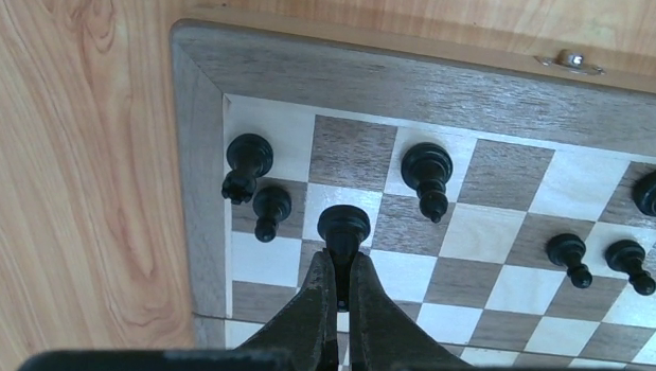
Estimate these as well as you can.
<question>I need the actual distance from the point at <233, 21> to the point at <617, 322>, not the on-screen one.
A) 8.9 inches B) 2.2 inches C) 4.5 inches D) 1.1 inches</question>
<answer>A)</answer>
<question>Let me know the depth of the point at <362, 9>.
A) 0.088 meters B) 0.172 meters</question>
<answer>B)</answer>
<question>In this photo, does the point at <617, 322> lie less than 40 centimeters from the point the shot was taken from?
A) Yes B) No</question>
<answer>A)</answer>
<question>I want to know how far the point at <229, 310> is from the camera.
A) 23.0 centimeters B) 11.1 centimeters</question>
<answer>A)</answer>
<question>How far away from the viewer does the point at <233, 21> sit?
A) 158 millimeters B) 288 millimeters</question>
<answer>A)</answer>
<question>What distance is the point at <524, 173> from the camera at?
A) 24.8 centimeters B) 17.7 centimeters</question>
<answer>B)</answer>
